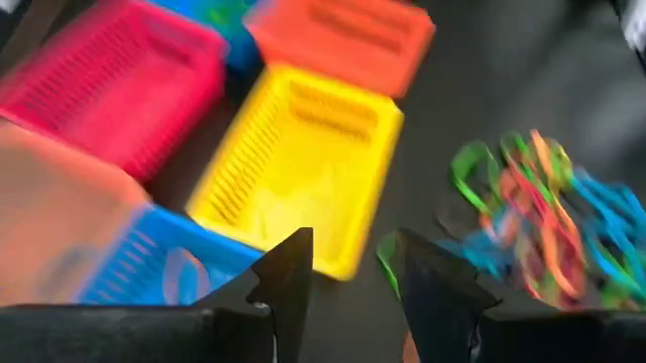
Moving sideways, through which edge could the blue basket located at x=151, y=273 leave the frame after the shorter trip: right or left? left
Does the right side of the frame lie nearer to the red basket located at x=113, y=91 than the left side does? no
